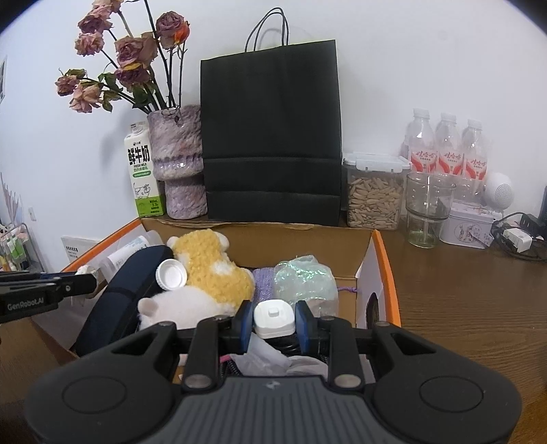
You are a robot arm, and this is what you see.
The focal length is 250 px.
the seed jar at pixel column 374, row 193 z-depth (mm) = 395
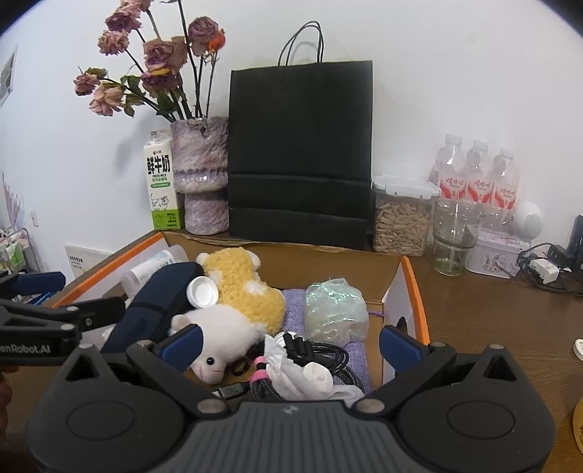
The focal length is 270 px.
the navy pouch at pixel column 160, row 291 z-depth (mm) = 227
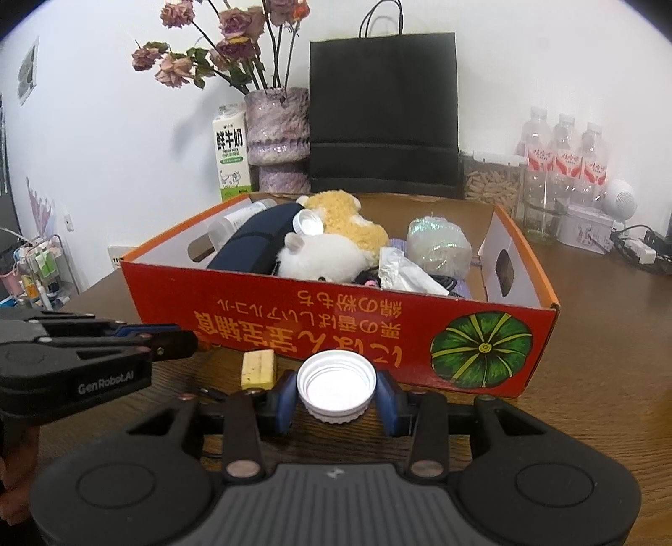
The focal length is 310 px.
the spot at pixel column 432, row 130 z-depth (mm) = 416
